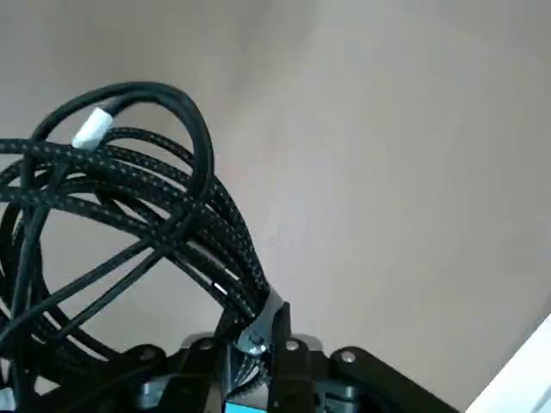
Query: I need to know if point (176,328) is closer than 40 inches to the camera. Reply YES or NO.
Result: YES.
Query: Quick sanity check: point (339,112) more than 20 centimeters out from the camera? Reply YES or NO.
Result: YES.
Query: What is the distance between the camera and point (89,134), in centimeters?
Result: Around 13.6 centimeters.
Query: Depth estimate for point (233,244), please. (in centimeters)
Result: Around 14.3 centimeters.
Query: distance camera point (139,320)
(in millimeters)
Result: Around 466 millimeters.
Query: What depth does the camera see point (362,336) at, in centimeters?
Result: Around 48.6 centimeters.
